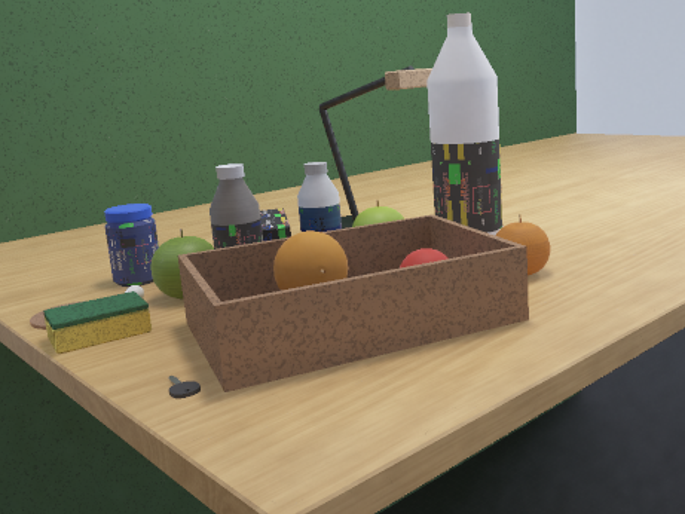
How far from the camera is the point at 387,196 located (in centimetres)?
145.0

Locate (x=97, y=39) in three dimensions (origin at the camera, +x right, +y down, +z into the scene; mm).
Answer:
(-443, -395, 1353)

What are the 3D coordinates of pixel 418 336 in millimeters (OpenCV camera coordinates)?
(70, 73, 675)

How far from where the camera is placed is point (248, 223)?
83.2 cm

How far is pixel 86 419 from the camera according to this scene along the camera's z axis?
57.26 inches

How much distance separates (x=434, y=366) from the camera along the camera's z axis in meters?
0.630

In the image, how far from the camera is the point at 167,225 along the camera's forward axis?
1349 mm

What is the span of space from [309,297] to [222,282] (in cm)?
19.8

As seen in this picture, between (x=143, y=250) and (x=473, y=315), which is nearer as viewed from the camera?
(x=473, y=315)

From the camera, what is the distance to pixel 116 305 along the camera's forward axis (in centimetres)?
78.1

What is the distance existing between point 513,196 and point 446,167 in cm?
48.1

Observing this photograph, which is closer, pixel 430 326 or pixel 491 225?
pixel 430 326

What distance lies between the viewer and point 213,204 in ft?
2.741

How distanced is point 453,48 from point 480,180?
0.541 ft

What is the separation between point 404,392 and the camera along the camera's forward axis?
0.585m

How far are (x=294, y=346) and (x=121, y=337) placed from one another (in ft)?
0.751

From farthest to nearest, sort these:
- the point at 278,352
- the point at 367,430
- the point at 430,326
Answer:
the point at 430,326, the point at 278,352, the point at 367,430
